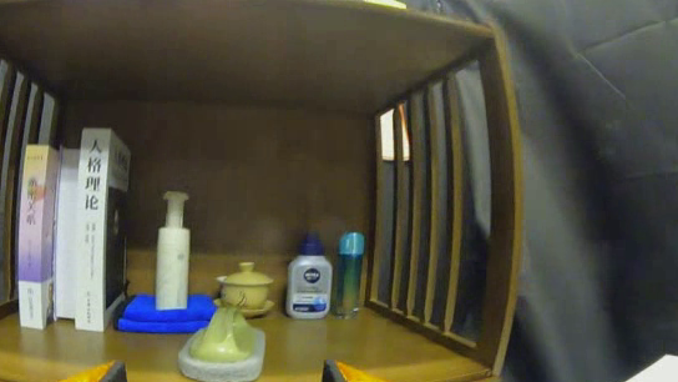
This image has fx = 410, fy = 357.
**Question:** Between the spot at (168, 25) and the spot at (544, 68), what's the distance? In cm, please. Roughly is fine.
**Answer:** Close to 123 cm.

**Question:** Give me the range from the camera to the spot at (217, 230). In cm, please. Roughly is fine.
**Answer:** I'd estimate 61 cm.

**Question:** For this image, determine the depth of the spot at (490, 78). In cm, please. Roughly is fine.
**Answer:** Roughly 41 cm from the viewpoint.

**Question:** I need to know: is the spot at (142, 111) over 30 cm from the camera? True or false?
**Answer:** True

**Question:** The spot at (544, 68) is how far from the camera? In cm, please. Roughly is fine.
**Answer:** Around 118 cm.

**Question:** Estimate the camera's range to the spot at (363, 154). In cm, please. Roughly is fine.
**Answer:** The spot at (363, 154) sits about 70 cm away.

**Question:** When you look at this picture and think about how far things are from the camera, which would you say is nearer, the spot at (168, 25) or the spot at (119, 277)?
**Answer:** The spot at (168, 25).

